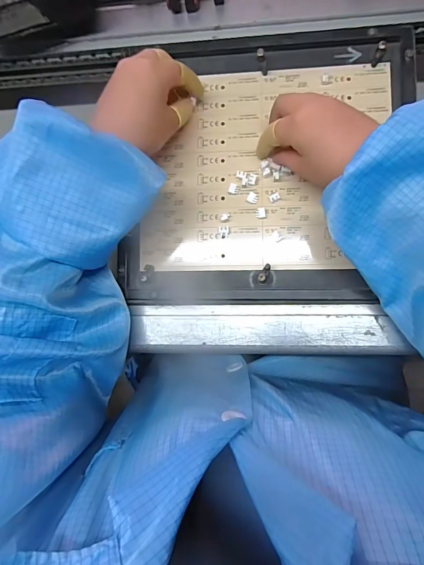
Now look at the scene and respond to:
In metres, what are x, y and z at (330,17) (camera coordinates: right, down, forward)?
(0.120, -0.266, 0.343)

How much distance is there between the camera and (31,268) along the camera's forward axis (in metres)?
0.280

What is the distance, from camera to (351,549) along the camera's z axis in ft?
0.566

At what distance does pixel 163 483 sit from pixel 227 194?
0.265 meters

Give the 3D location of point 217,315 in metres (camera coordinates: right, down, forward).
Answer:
(0.007, 0.033, 0.357)

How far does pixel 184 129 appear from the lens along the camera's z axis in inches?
14.84

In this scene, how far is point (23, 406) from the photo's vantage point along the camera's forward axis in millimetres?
269

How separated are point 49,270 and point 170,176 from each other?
16.0cm

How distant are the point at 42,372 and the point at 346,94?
0.388 m

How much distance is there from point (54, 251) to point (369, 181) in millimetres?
242

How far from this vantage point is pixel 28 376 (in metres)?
0.295

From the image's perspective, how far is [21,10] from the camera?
34.7 centimetres

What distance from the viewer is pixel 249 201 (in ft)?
1.182

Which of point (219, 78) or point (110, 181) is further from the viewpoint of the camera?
point (219, 78)

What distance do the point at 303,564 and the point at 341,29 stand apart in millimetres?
436

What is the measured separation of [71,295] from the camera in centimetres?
32.1

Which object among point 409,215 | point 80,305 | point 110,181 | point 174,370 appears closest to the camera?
point 409,215

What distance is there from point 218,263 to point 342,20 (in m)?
0.273

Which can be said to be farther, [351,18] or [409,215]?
[351,18]

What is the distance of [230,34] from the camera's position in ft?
1.196

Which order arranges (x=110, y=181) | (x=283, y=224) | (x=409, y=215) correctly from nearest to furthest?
(x=409, y=215) → (x=110, y=181) → (x=283, y=224)

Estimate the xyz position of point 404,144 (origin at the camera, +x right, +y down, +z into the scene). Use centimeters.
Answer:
(12.9, -9.2, 22.7)

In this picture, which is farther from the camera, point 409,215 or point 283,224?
point 283,224
